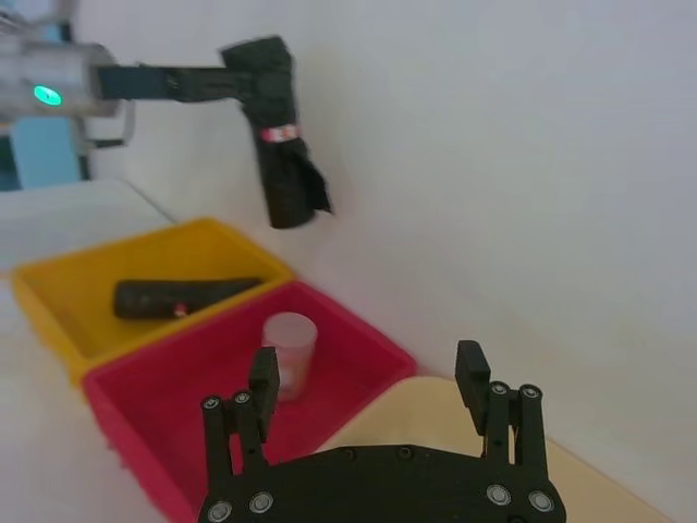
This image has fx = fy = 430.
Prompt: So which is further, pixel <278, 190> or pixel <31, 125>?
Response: Probably pixel <31, 125>.

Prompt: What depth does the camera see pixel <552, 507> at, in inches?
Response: Roughly 3.8 in.

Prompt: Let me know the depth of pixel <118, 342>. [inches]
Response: About 18.1 in from the camera.

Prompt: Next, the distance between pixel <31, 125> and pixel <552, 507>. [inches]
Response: approx 70.2 in

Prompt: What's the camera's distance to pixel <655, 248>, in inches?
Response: Around 10.8 in.

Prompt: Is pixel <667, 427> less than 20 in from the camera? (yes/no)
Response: Yes.

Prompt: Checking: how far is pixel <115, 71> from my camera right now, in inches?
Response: Roughly 13.1 in from the viewpoint.

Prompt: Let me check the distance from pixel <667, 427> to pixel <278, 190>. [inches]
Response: 13.6 in or so.

